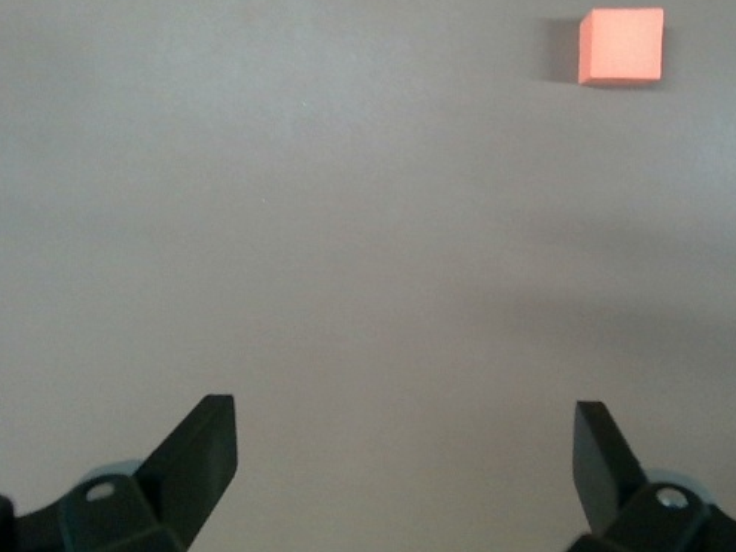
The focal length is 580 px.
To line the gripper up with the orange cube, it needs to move 16.7 cm to the right.
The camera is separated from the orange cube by 50.5 cm.
